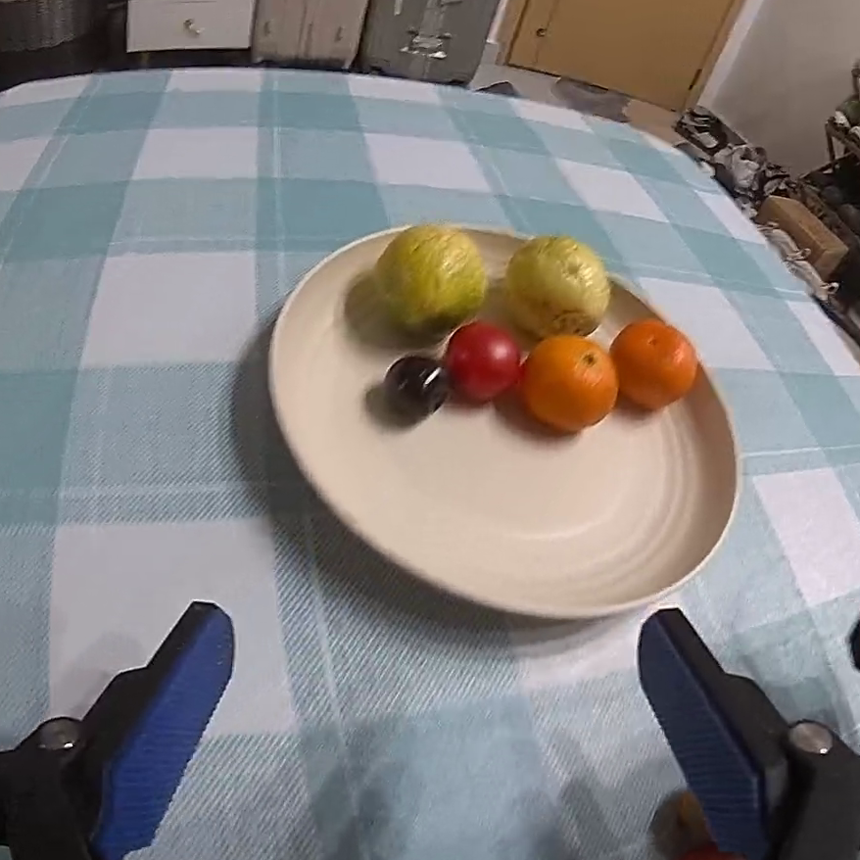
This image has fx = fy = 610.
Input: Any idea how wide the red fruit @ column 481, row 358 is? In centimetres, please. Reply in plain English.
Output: The width across the red fruit @ column 481, row 358 works out to 3.0 cm.
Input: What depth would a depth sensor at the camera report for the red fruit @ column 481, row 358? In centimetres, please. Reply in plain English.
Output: The estimated depth of the red fruit @ column 481, row 358 from the camera is 23.2 cm.
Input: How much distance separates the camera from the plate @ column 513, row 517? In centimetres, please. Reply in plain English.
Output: The estimated depth of the plate @ column 513, row 517 from the camera is 22.2 cm.
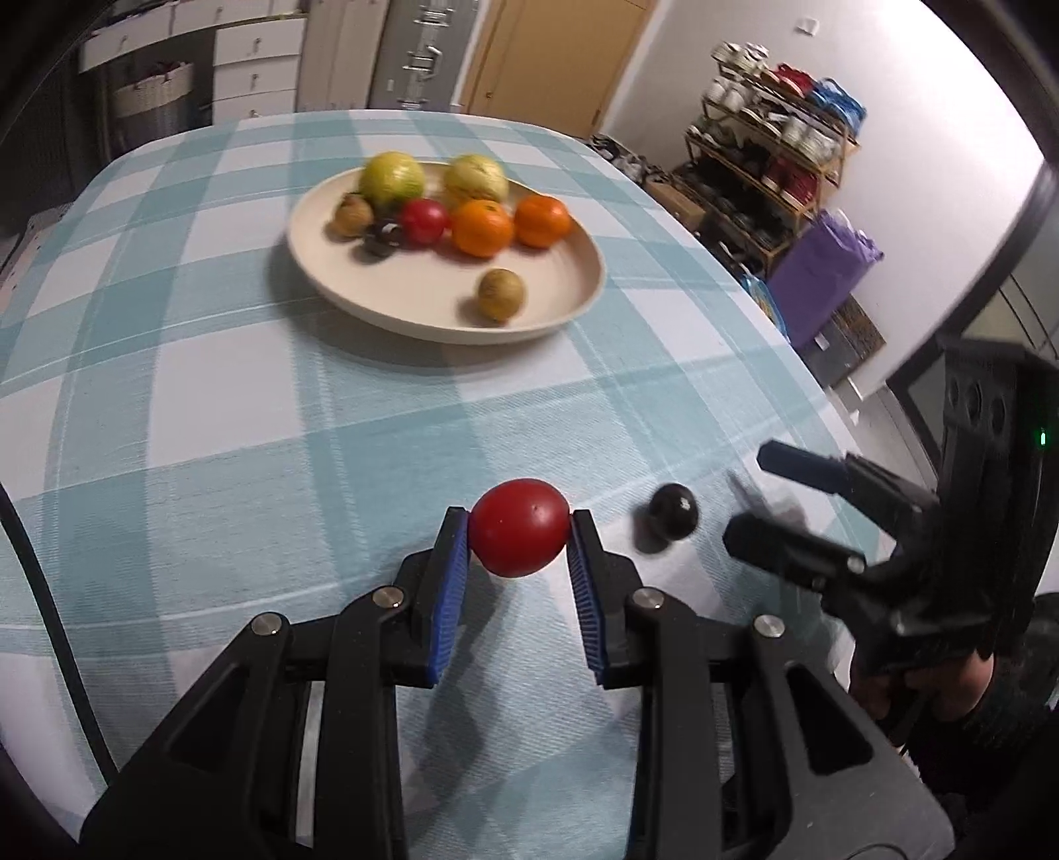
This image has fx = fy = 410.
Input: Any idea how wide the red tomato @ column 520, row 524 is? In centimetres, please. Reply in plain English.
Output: The width across the red tomato @ column 520, row 524 works out to 3.1 cm.
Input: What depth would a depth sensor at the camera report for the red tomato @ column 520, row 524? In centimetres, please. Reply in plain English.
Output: The estimated depth of the red tomato @ column 520, row 524 from the camera is 11.3 cm.
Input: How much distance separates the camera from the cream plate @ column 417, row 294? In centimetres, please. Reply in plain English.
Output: The estimated depth of the cream plate @ column 417, row 294 from the camera is 21.5 cm.
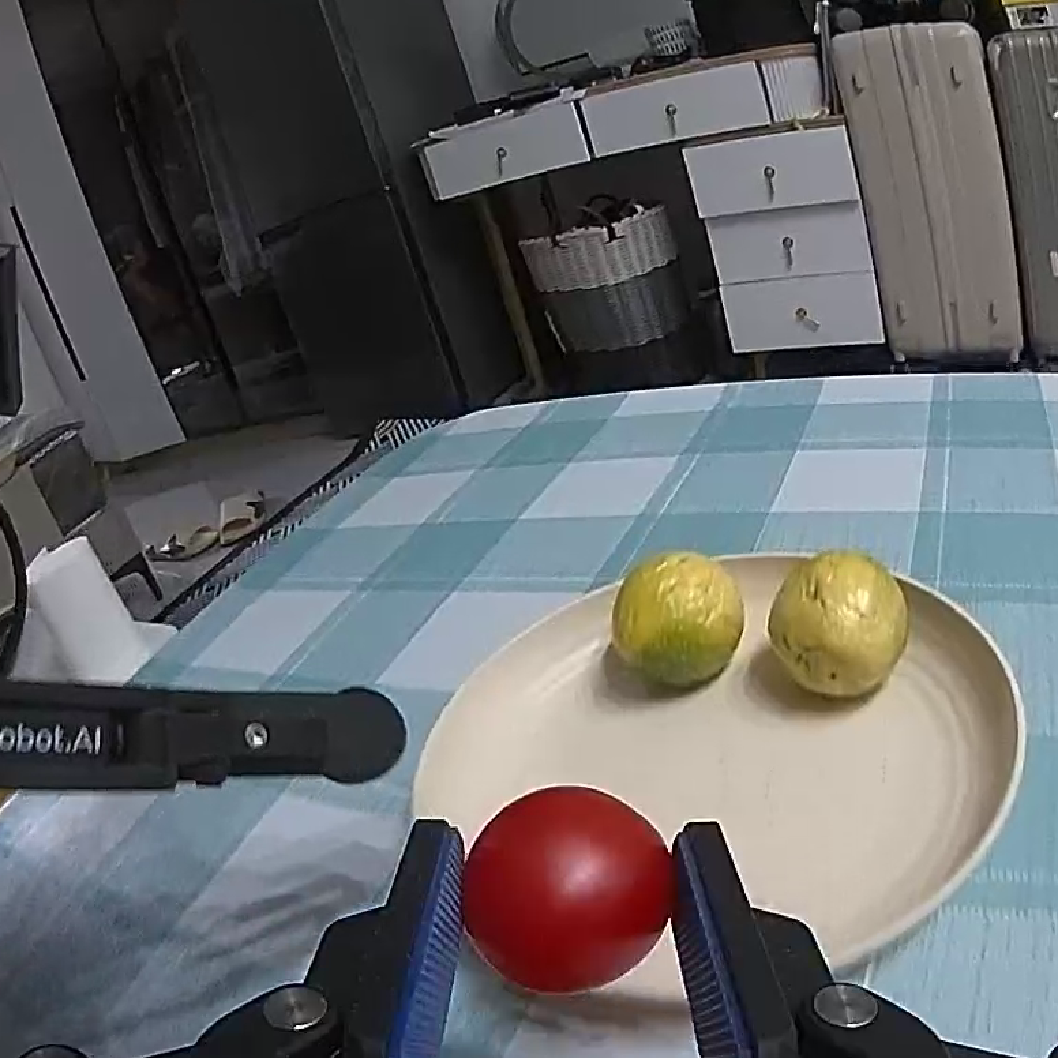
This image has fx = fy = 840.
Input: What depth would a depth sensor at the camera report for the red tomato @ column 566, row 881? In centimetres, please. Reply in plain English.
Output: The estimated depth of the red tomato @ column 566, row 881 from the camera is 10.8 cm.
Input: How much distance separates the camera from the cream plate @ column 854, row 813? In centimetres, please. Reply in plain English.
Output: The estimated depth of the cream plate @ column 854, row 813 from the camera is 24.2 cm.
